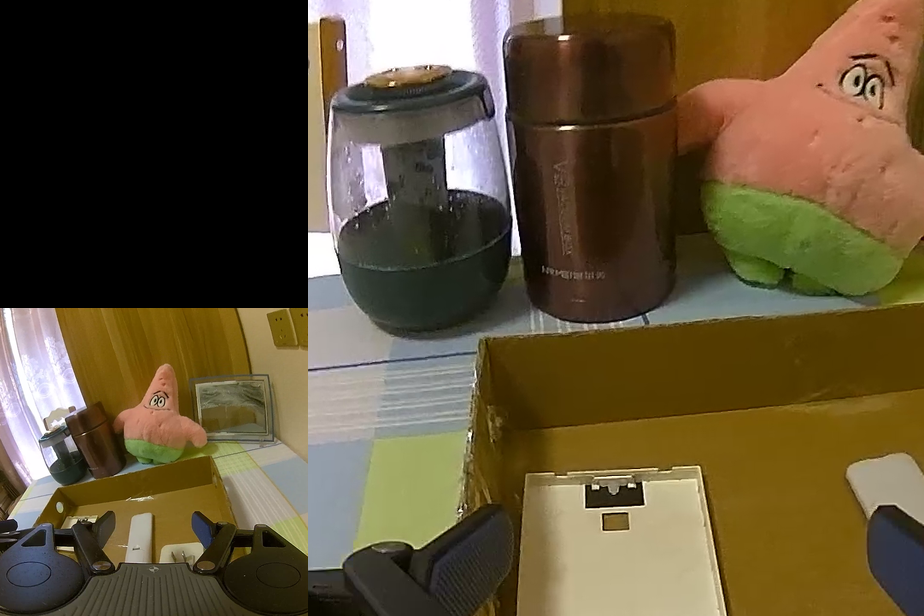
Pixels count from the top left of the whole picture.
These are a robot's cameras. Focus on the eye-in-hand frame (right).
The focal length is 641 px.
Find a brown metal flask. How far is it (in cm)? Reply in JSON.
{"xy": [590, 164], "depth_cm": 37.3}
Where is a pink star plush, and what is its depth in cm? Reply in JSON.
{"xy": [838, 148], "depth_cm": 38.4}
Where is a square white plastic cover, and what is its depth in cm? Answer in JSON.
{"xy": [620, 556], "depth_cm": 27.6}
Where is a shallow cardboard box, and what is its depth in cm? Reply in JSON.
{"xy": [795, 349], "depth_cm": 34.0}
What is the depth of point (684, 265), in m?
0.49
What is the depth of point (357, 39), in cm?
101.0
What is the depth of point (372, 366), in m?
0.38
